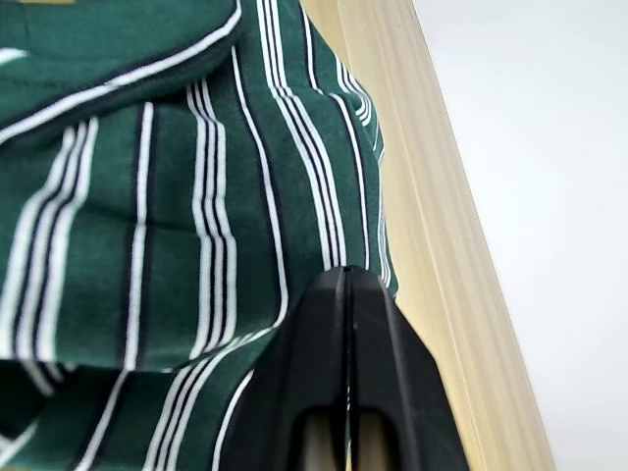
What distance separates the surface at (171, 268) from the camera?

8.0 cm

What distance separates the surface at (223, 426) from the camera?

10.2 cm

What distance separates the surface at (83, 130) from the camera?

8.5 cm

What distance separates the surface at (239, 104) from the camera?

11.9 cm

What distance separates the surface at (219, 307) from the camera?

8.6 cm

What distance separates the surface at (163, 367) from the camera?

8.2 cm

